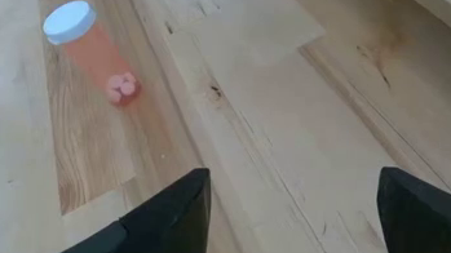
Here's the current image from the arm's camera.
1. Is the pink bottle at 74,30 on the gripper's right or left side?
Left
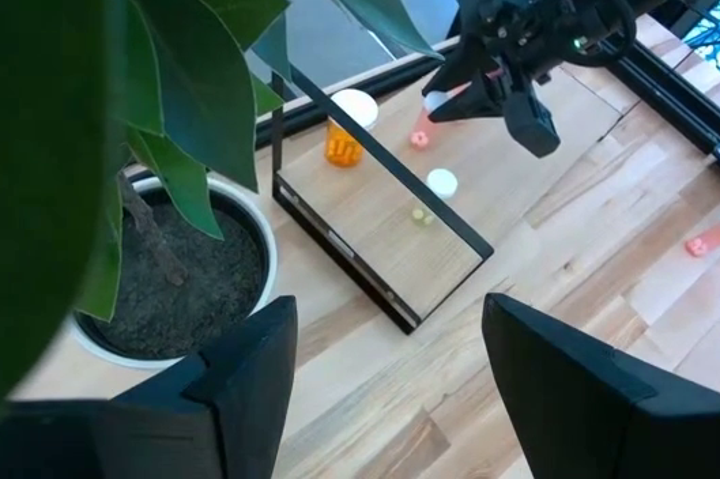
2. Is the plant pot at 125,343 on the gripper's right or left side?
Left
